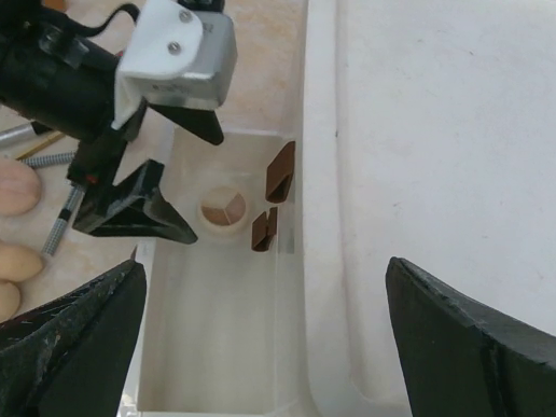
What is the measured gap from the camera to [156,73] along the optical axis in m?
0.210

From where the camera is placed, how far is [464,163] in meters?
0.225

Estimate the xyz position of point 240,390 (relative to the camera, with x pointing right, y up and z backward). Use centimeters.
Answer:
(-3.1, -15.2, -39.0)

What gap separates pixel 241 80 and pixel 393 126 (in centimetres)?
34.6

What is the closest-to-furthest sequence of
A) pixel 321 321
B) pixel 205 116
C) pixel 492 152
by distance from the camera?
pixel 321 321 < pixel 492 152 < pixel 205 116

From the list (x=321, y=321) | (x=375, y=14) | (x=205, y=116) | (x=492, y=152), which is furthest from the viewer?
(x=205, y=116)

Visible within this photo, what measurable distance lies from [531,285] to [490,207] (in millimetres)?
39

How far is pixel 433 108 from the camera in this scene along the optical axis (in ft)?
0.785

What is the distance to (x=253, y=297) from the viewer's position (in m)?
0.427

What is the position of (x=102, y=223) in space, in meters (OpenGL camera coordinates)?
(-0.112, -0.010, -0.298)

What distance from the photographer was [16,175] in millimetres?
437

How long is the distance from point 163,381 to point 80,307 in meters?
0.315

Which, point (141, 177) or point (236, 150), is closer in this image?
point (141, 177)

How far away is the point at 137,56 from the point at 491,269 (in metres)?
0.184

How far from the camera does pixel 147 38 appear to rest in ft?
0.699

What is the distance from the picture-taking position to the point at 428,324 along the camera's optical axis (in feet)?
0.364

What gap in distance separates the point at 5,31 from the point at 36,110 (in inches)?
1.69

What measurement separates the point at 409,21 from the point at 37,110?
0.217m

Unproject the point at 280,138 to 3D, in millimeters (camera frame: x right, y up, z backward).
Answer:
(2, 63, -422)

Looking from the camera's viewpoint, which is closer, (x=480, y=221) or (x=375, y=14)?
(x=480, y=221)

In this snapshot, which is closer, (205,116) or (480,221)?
(480,221)

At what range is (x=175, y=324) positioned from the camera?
0.408 meters

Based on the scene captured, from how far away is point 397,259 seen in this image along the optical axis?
0.144 meters
